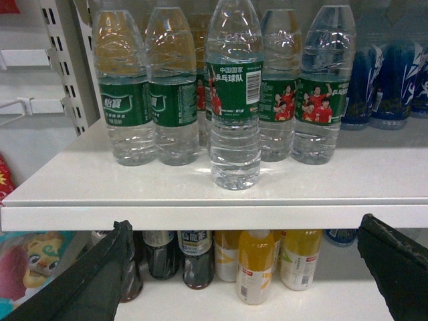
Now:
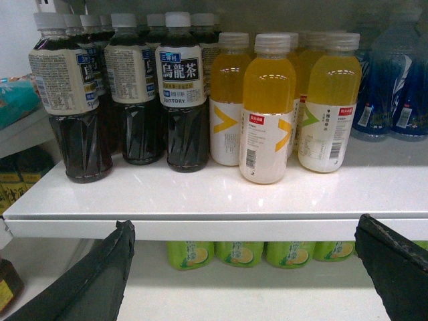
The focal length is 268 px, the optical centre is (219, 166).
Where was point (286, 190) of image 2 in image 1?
[269, 311]
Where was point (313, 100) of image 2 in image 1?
[288, 248]
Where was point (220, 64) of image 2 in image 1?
hidden
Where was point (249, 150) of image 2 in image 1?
[242, 286]
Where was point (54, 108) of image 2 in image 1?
hidden
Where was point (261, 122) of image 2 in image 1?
[250, 274]
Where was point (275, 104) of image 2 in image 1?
[260, 264]
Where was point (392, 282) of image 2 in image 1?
on the gripper
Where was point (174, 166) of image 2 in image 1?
[188, 285]
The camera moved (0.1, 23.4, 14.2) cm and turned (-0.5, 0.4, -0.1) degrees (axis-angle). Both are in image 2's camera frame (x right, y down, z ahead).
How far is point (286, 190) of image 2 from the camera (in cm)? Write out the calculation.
Same point in image 1: (269, 311)
Lens distortion: small
With the camera's turn undone = (269, 311) rotated by (0.5, -0.4, 0.1) degrees = (267, 308)
Disparity in y = 308 - 190 = 118 px
Pixels from centre = 308 - 166 = 142 px
Depth = (focal length · move down - pixels from centre · move ahead) / disparity = (268 · 23.4 - 142 · 14.2) / 118 = (6271.2 - 2016.4) / 118 = 4254.8 / 118 = 36.1 cm
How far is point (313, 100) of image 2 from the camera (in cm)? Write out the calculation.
Same point in image 1: (288, 248)
Lens distortion: small
With the camera's turn undone = (288, 248) rotated by (0.5, -0.4, 0.1) degrees = (286, 245)
Disparity in y = 245 - 100 = 145 px
Pixels from centre = 245 - 166 = 79 px
Depth = (focal length · move down - pixels from centre · move ahead) / disparity = (268 · 23.4 - 79 · 14.2) / 145 = (6271.2 - 1121.8) / 145 = 5149.4 / 145 = 35.5 cm
